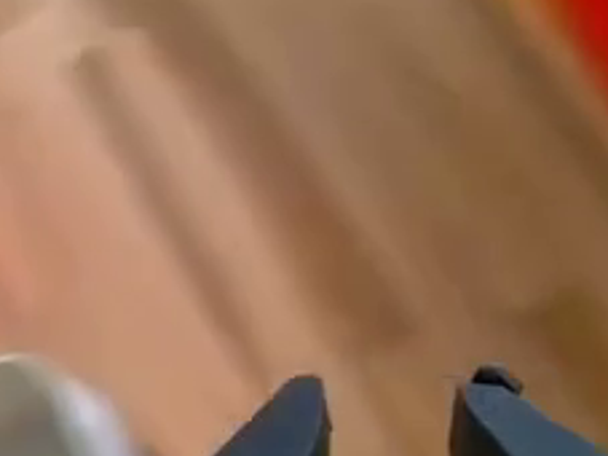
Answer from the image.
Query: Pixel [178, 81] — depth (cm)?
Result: That's 48.3 centimeters.
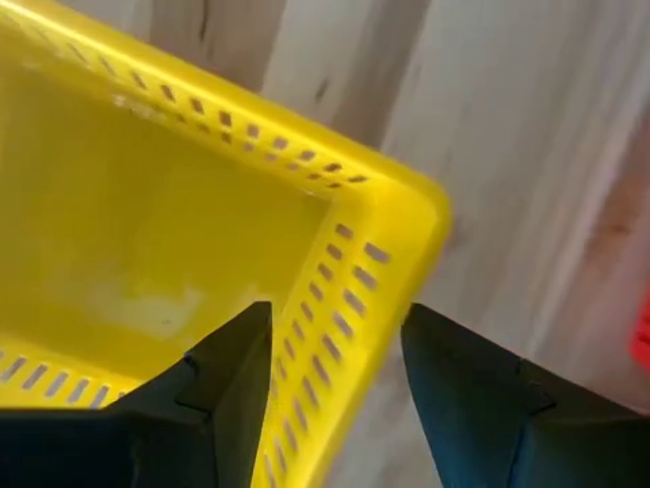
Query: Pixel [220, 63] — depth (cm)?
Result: That's 13.7 centimeters.
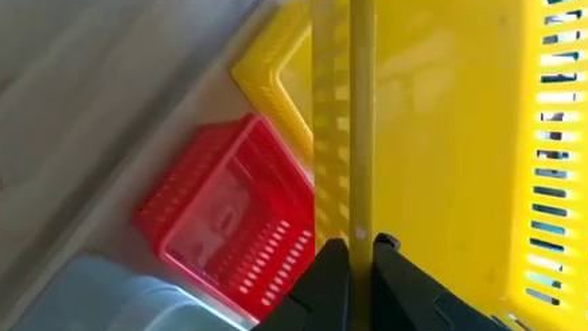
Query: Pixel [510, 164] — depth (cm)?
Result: That's 20.1 centimeters.
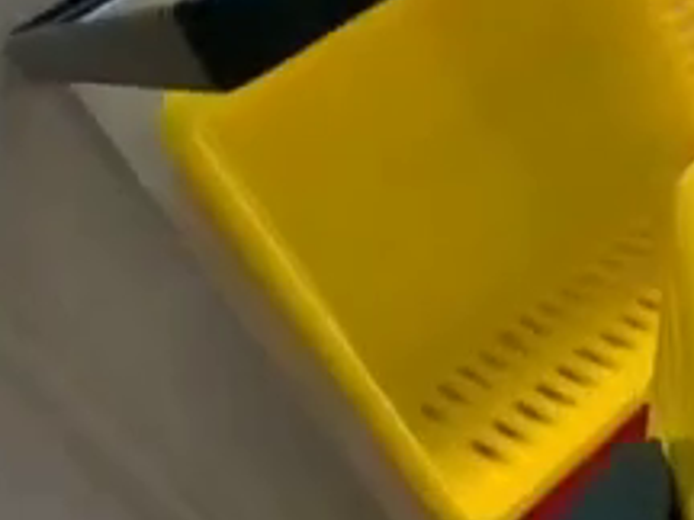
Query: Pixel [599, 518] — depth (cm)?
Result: That's 8.1 centimeters.
